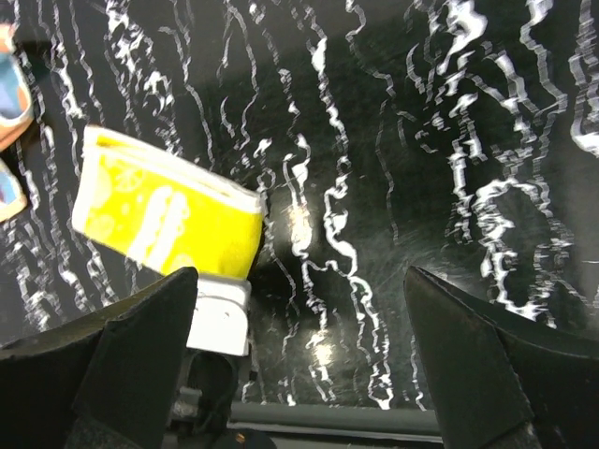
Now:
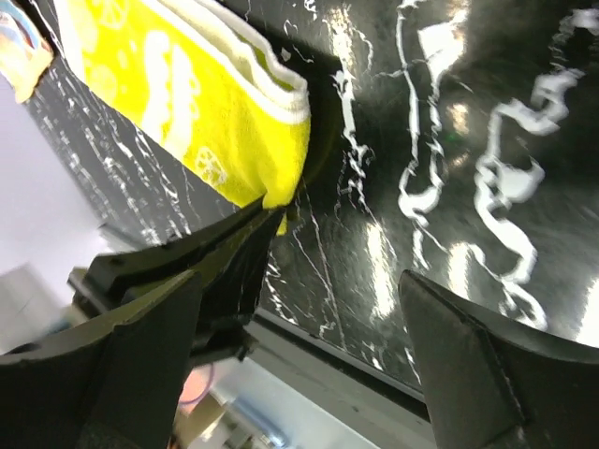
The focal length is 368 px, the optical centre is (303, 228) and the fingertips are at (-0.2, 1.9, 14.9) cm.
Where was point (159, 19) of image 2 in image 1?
[168, 179]
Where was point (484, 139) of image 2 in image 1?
[323, 206]
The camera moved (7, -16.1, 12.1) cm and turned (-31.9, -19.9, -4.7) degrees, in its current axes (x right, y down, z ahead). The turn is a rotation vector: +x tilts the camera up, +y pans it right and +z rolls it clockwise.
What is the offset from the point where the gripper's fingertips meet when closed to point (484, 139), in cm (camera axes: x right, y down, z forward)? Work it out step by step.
In image 1: (323, 206)
Lens distortion: small
With the camera's turn undone = (323, 206) rotated by (31.9, 19.9, 4.7) degrees = (498, -41)
Shift in y = -41 - 139 = -180 px
Pixels from centre = -41 - 228 = -269 px
Depth = (focal length · move down - pixels from centre · move ahead) / shift = (368 · (-16.1) - (-269) · 12.1) / (-180) = (-5924.8 - (-3254.9)) / (-180) = -2669.9 / (-180) = 14.8 cm
Right of the camera = (x - centre x) · depth / focal length = (484 - 303) · 14.8 / 368 = 7.3 cm
Down from the camera = (y - centre y) · depth / focal length = (139 - 228) · 14.8 / 368 = -3.6 cm
From the fingertips = (right, down, depth) - fingertips = (7.3, -3.6, 14.8) - (-0.2, 1.9, 14.9) = (7.5, -5.5, -0.1) cm
Is that point where the fingertips would close? no
